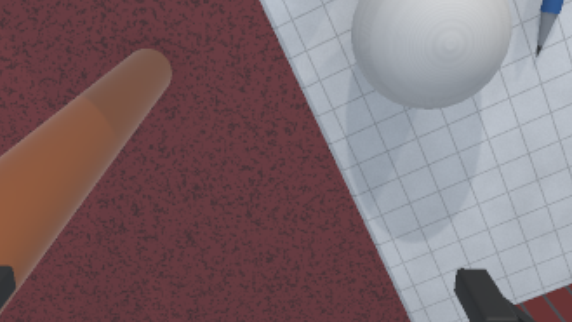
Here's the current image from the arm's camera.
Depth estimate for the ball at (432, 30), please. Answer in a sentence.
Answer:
The camera sees the ball at (432, 30) at a depth of 0.190 m.
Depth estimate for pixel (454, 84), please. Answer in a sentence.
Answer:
The camera sees pixel (454, 84) at a depth of 0.200 m.
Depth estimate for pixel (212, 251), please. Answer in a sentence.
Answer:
The camera sees pixel (212, 251) at a depth of 1.238 m.
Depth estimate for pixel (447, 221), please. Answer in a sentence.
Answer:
The camera sees pixel (447, 221) at a depth of 0.277 m.
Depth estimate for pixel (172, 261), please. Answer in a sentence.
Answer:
The camera sees pixel (172, 261) at a depth of 1.245 m.
